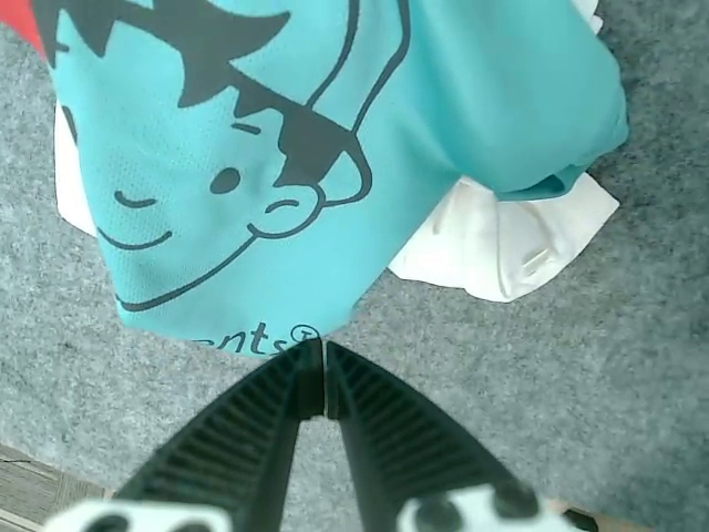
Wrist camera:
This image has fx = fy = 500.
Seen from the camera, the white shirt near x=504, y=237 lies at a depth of 21.8cm.
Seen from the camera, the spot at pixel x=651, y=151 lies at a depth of 22.2cm.
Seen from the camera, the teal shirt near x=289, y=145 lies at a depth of 14.6cm.
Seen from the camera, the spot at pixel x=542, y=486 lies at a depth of 25.3cm.
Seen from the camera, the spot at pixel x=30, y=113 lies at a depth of 26.5cm.
